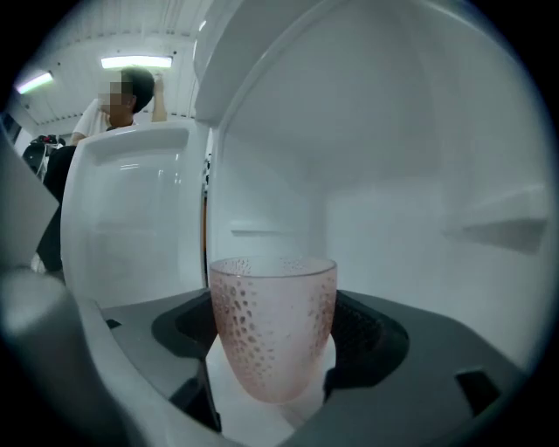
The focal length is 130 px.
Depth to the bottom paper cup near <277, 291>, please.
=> This photo doesn't show any bottom paper cup.
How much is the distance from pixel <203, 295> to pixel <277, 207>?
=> Straight-line distance, pixel <203, 295> to pixel <277, 207>: 6.1 inches.
